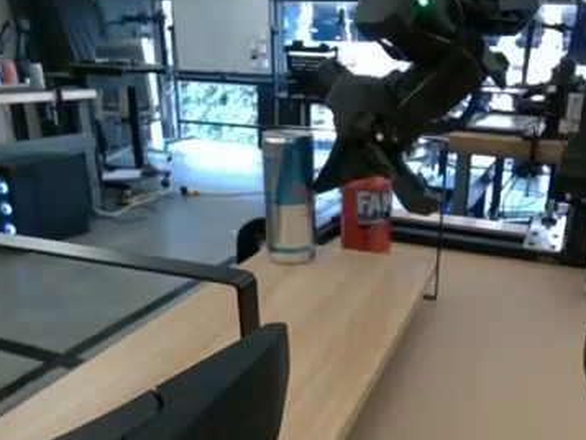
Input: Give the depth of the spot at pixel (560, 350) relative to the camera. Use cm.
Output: The spot at pixel (560, 350) sits about 47.1 centimetres away.
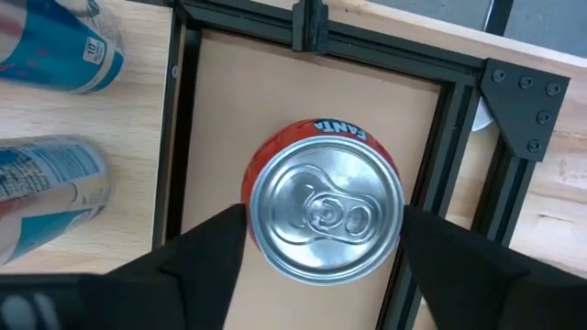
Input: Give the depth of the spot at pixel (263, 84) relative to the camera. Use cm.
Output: The spot at pixel (263, 84) sits about 21.3 centimetres away.
